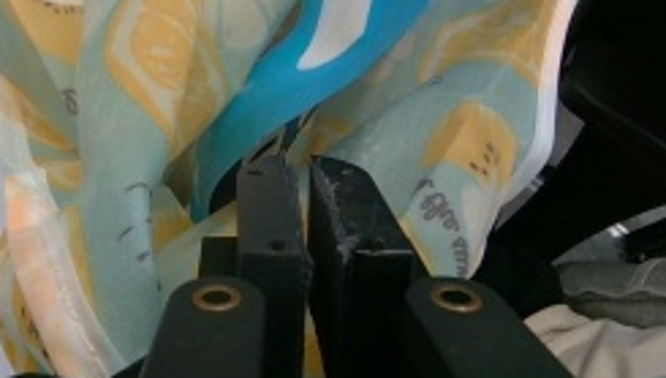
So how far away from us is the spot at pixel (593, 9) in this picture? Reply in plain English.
The image puts the spot at pixel (593, 9) at a depth of 58.3 centimeters.
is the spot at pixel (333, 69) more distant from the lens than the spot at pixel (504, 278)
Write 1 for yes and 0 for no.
0
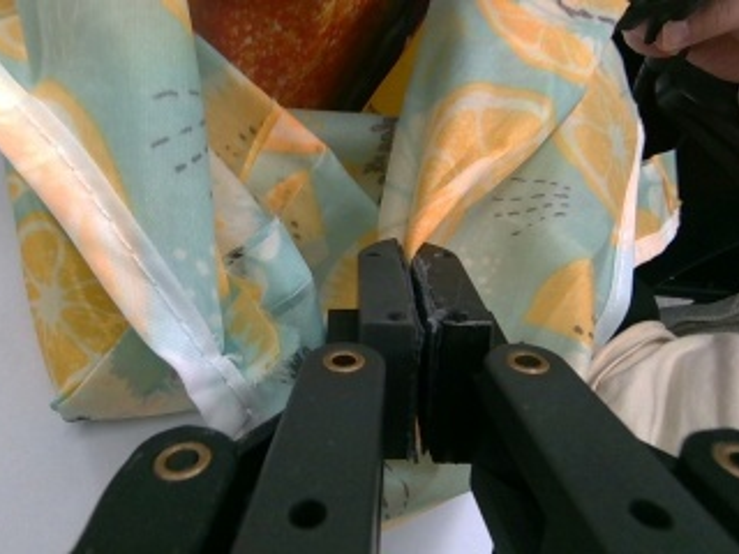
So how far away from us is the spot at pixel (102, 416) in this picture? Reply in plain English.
The image puts the spot at pixel (102, 416) at a depth of 12.4 centimeters.
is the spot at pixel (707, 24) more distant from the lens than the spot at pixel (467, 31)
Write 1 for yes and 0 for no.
1
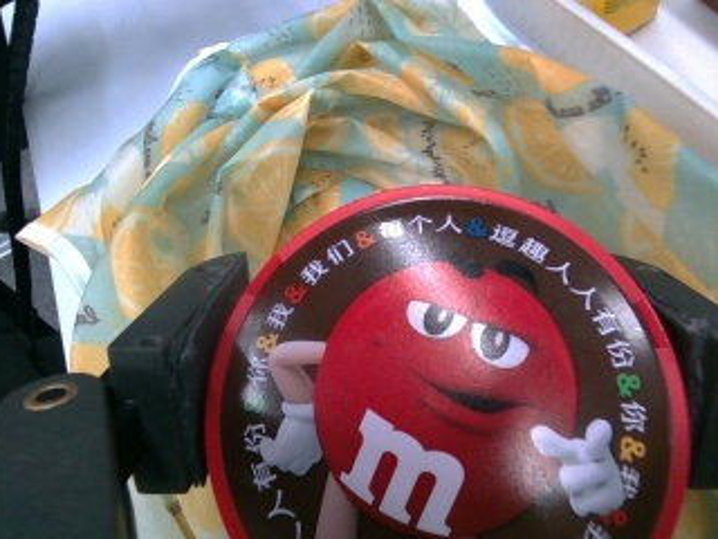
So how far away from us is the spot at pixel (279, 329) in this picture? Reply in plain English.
The image puts the spot at pixel (279, 329) at a depth of 7.3 centimeters.
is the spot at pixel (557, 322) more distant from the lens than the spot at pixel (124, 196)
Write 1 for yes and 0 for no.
0
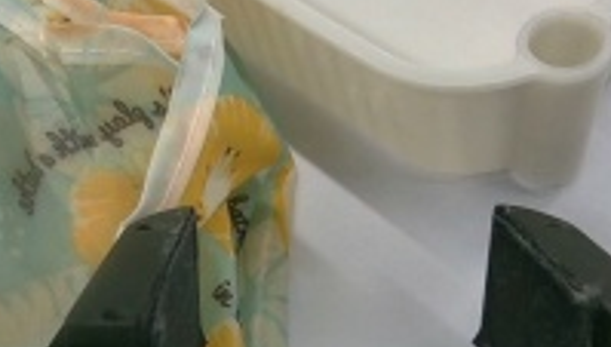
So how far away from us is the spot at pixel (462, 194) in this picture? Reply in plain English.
The image puts the spot at pixel (462, 194) at a depth of 15.3 centimeters.
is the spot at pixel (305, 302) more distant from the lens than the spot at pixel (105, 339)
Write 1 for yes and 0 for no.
1
